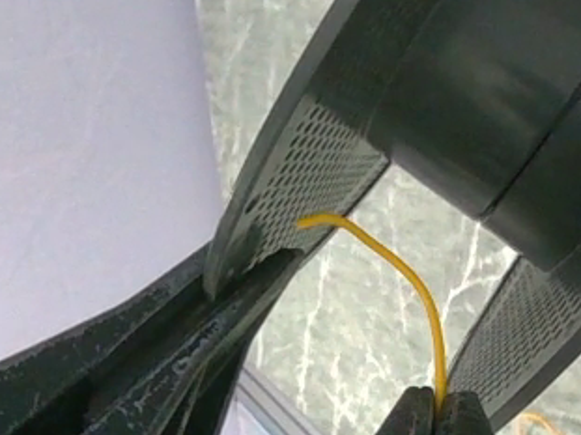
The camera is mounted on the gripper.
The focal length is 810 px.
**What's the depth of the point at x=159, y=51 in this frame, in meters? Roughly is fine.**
Maybe 0.74m.

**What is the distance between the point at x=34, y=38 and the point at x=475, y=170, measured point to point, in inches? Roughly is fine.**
Straight line: 22in.

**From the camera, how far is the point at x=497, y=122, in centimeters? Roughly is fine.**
Somewhere near 19cm.

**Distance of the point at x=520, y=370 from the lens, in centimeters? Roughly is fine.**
It's 17cm away.

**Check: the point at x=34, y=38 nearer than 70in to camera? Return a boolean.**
true

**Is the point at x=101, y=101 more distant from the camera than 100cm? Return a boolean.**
false

